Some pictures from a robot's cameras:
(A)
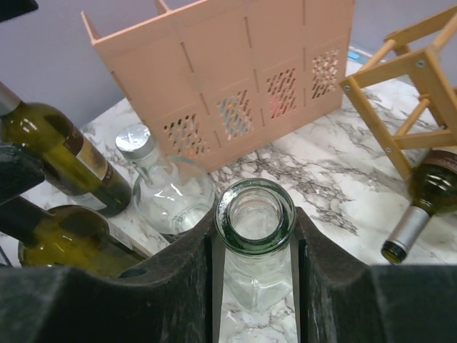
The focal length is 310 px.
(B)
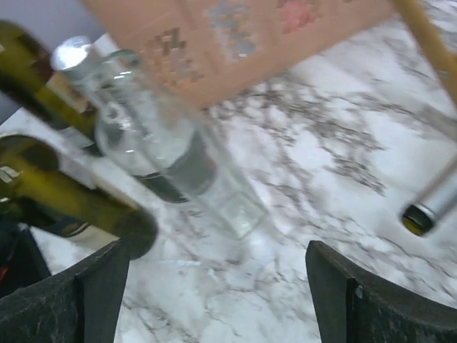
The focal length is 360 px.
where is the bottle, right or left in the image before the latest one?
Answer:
Left
